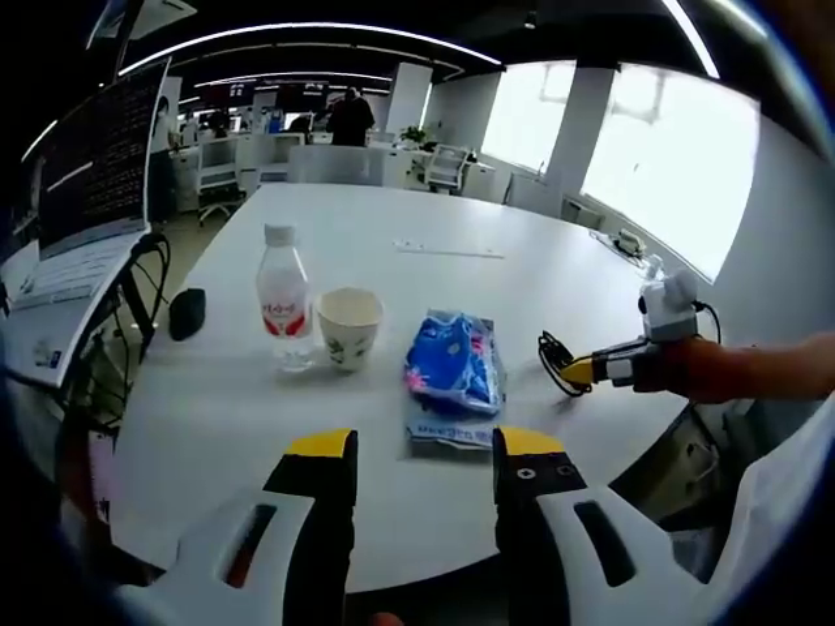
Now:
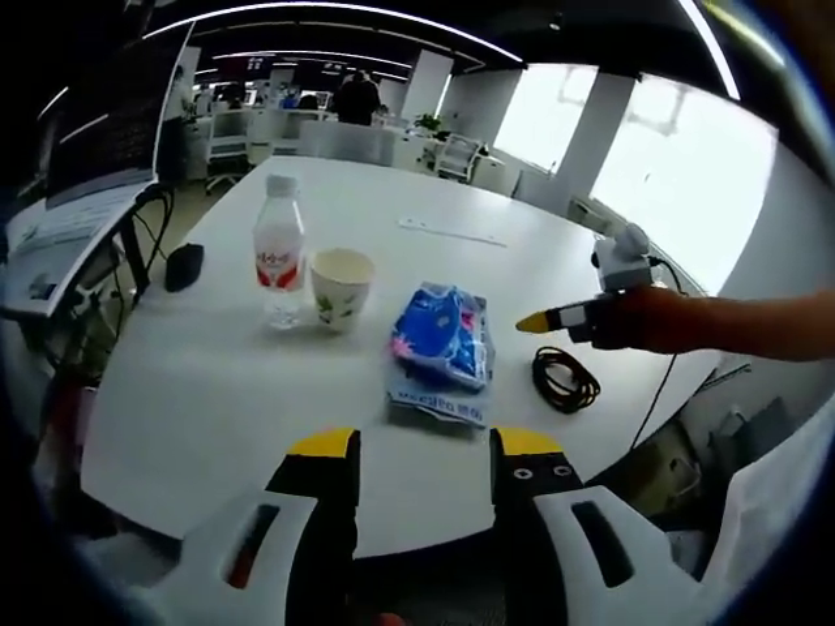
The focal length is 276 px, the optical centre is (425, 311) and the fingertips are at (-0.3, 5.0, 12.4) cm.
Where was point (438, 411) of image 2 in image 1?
[457, 441]
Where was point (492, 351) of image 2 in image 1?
[503, 373]
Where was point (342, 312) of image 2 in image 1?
[353, 353]
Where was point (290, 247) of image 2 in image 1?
[295, 294]
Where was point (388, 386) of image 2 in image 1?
[406, 422]
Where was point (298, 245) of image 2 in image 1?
[302, 292]
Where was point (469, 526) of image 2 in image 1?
[481, 549]
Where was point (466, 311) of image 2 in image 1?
[475, 335]
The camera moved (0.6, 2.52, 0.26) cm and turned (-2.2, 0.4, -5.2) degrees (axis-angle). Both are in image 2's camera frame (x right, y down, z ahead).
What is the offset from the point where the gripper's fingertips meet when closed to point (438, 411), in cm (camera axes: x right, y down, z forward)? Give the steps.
In image 1: (457, 441)
Lens distortion: too large to triangulate
Depth ~ 24.9 cm
Right of the camera ~ 1.3 cm
Down from the camera ~ 9.5 cm
From the fingertips = (right, down, depth) - fingertips = (1.3, 9.5, 24.9) - (-0.3, 5.0, 12.4) = (1.6, 4.5, 12.5) cm
Between the fingers? no
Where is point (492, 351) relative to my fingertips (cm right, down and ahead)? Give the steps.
In image 1: (503, 373)
Lens distortion: too large to triangulate
Depth ~ 35.3 cm
Right of the camera ~ 8.8 cm
Down from the camera ~ 5.3 cm
From the fingertips = (right, down, depth) - fingertips = (8.8, 5.3, 35.3) - (-0.3, 5.0, 12.4) = (9.1, 0.3, 22.9) cm
Between the fingers? no
